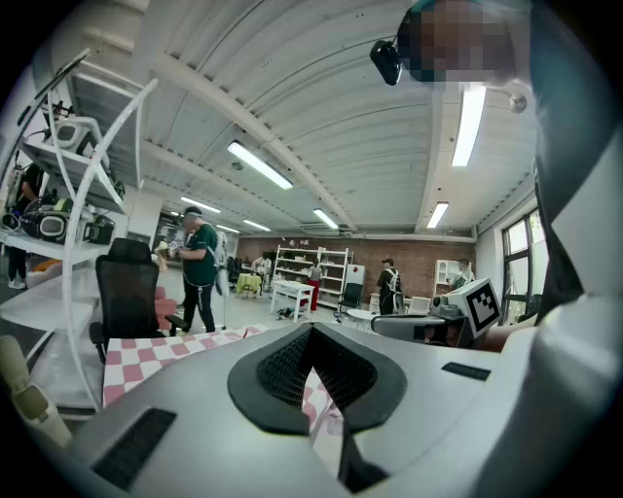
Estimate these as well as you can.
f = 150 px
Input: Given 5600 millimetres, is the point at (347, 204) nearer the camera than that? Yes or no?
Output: yes
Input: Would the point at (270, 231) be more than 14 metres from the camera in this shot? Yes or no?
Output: no
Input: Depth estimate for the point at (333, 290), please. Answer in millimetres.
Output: about 4862 millimetres
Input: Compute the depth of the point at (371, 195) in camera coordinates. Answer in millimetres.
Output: about 2878 millimetres
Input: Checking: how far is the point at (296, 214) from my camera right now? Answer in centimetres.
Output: about 480.7 centimetres
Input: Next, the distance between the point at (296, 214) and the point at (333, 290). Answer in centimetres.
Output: about 284.7 centimetres
